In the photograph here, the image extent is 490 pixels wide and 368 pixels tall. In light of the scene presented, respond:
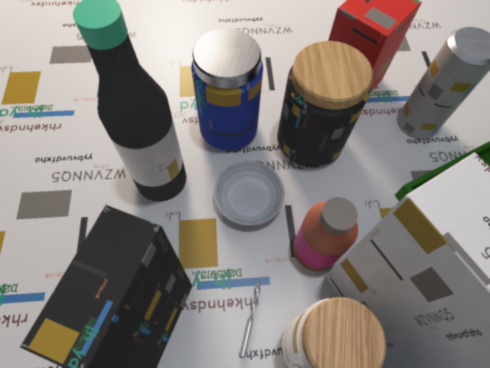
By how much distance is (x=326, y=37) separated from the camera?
552 mm

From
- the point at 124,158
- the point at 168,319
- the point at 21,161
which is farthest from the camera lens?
the point at 21,161

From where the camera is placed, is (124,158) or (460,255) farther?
(124,158)

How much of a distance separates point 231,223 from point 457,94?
0.926 ft

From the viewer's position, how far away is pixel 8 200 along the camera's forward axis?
42.3cm

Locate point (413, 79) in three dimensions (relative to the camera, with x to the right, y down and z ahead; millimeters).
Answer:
(238, -148, 520)

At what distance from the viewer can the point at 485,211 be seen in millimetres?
205

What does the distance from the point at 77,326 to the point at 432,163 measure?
0.429 m

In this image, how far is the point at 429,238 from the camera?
208mm

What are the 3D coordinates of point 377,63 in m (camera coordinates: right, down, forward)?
(0.151, -0.138, 0.422)

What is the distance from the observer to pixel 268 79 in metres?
0.513

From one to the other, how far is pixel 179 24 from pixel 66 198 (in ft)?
1.015

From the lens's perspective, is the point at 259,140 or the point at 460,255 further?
the point at 259,140

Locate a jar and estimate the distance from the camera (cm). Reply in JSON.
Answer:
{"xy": [227, 87], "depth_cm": 35.6}

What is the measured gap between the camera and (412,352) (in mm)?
295

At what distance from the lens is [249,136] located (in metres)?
0.443

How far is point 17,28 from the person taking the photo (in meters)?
0.544

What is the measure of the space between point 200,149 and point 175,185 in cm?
7.0
